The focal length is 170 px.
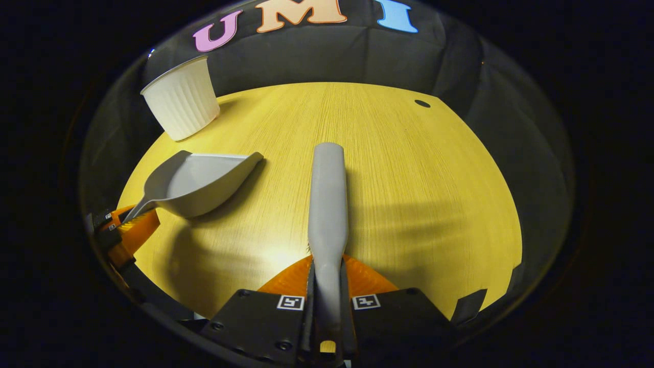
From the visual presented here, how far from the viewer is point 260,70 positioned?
0.401 meters

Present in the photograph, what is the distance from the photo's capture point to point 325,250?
4.13 inches

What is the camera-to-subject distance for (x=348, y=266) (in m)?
0.106

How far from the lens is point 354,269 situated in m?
0.101

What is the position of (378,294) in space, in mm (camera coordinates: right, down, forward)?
(26, 61, 64)

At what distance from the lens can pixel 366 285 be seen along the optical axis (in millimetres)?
80

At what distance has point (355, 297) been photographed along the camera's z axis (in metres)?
0.064

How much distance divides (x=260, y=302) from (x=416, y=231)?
176 millimetres

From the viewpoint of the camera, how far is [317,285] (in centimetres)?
8.8

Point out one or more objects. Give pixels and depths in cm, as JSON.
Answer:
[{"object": "broom", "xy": [327, 199], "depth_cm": 12.4}]

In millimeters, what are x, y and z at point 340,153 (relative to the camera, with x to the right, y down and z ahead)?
(11, -36, 147)

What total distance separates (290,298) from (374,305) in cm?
4.0

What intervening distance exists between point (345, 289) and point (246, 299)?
0.184ft

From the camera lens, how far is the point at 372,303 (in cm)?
5.7
